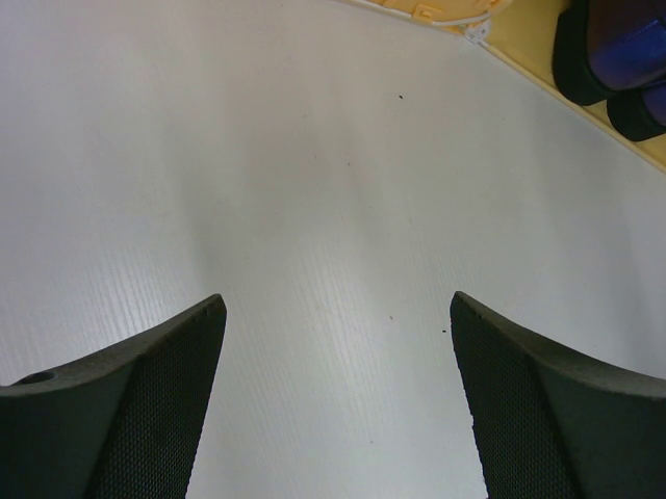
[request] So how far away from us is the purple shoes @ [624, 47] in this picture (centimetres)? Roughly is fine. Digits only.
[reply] 35
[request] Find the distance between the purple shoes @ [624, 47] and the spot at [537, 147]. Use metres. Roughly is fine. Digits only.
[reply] 0.10
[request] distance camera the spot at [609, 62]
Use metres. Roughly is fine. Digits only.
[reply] 0.36
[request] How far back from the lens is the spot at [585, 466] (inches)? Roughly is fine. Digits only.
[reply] 3
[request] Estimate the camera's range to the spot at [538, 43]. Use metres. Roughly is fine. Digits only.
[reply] 0.40
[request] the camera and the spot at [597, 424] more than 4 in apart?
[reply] no
